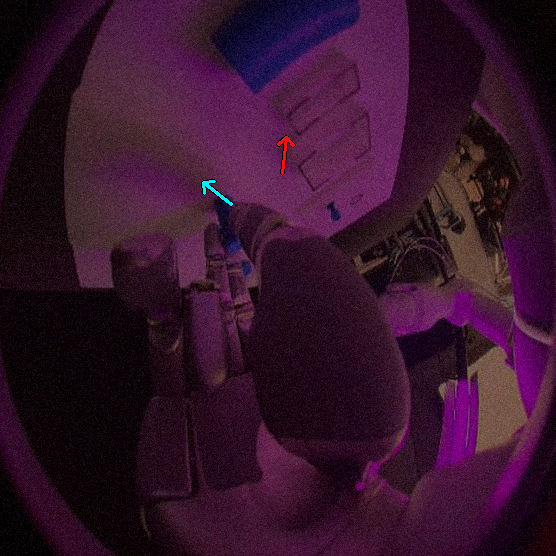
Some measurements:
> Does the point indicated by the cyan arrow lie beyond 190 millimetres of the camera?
no
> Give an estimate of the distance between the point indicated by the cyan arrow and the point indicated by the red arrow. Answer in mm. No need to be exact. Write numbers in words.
seventy-three millimetres
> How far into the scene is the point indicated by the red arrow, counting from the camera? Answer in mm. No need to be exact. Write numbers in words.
one hundred nine millimetres
